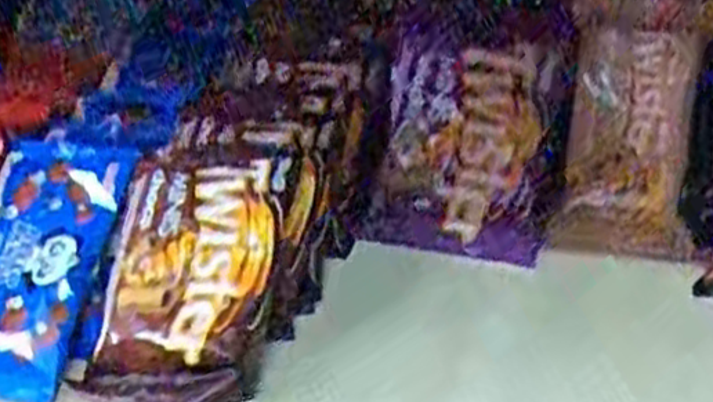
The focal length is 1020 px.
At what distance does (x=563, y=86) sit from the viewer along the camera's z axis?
1.862 ft

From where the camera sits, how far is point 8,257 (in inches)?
21.08

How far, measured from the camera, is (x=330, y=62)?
1.924 feet

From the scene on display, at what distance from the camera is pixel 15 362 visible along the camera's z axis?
51.3cm

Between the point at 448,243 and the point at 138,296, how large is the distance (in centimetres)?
17.5

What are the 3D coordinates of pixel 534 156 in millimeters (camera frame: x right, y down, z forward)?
(97, -24, 564)

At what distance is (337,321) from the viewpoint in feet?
1.76

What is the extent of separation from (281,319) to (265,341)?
1.6 centimetres

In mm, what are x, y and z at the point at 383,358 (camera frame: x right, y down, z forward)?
(13, 79, 507)

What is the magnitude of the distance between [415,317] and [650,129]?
0.543 ft

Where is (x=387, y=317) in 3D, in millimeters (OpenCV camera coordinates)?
(16, 61, 537)

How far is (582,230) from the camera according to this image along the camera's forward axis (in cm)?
56.4

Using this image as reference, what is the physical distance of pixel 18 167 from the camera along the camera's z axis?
0.56m

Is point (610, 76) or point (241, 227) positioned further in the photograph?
point (610, 76)

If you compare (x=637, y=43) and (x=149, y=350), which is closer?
(x=149, y=350)

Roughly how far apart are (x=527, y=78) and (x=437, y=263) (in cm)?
11.2

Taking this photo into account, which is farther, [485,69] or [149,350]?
[485,69]

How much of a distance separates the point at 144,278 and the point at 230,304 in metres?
0.05

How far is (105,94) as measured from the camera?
592 millimetres

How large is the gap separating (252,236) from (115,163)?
0.329ft

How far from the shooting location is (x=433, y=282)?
1.829ft
